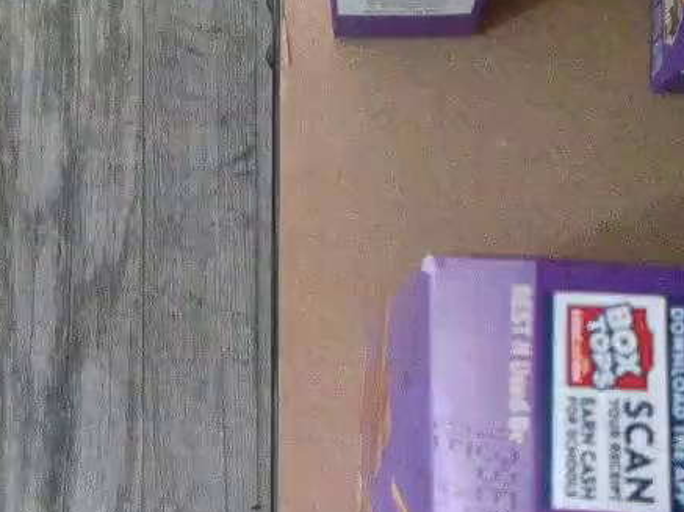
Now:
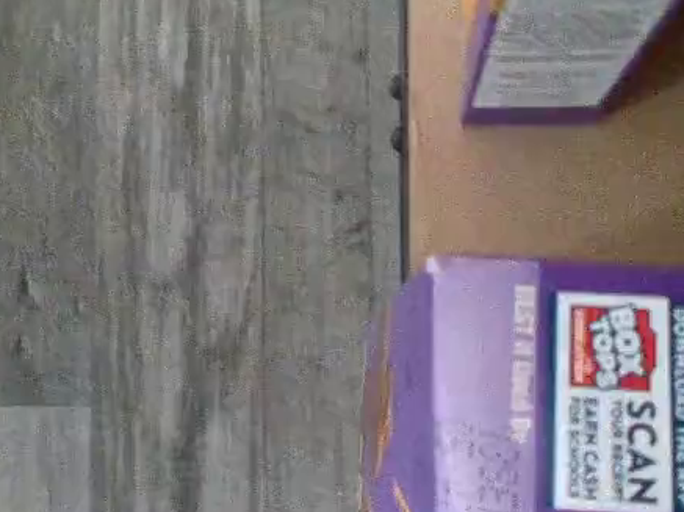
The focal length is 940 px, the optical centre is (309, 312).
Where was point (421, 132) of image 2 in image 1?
[292, 47]
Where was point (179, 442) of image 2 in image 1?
[52, 381]
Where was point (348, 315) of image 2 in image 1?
[232, 248]
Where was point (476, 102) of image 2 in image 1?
[339, 9]
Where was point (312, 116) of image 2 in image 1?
[195, 35]
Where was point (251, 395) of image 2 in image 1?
[129, 332]
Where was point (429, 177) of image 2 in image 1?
[299, 94]
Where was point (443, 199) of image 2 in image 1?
[314, 118]
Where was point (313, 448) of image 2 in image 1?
[195, 387]
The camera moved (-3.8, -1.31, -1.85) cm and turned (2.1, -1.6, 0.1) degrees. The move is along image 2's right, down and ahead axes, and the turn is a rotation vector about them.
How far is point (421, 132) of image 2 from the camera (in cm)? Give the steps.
Match in image 1: (292, 47)
Lens distortion: small
With the camera's turn undone = (292, 47) rotated by (-2.1, 1.6, -0.1) degrees = (318, 84)
Shift in x = 318 - 421 = -103 px
Pixels from centre = 318 - 309 = 9 px
Depth = (focal length * move right - pixels from centre * move ahead) / shift = (940 * (-3.8) - 9 * (-1.85)) / (-103) = (-3572 - (-16.65)) / (-103) = -3555.35 / (-103) = 34.5 cm
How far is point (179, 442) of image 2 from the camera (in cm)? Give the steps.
Match in image 1: (52, 381)
Lens distortion: small
With the camera's turn undone = (52, 381) rotated by (-2.1, 1.6, -0.1) degrees = (79, 416)
Shift in x = 79 - 179 = -100 px
Pixels from centre = 79 - 309 = -230 px
Depth = (focal length * move right - pixels from centre * move ahead) / shift = (940 * (-3.8) - (-230) * (-1.85)) / (-100) = (-3572 - 425.5) / (-100) = -3997.5 / (-100) = 40.0 cm
